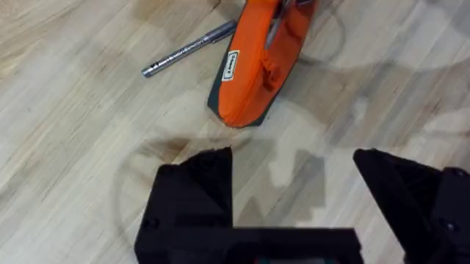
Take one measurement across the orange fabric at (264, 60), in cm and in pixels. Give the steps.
Actual size ≈ 7.4 cm
Opposite edges: (229, 48), (290, 69)
Size in pixels = sqrt((290 - 229)^2 + (69 - 48)^2) = 65 px
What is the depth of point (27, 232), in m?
0.31
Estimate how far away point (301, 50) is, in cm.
37.7
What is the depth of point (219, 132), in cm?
35.1
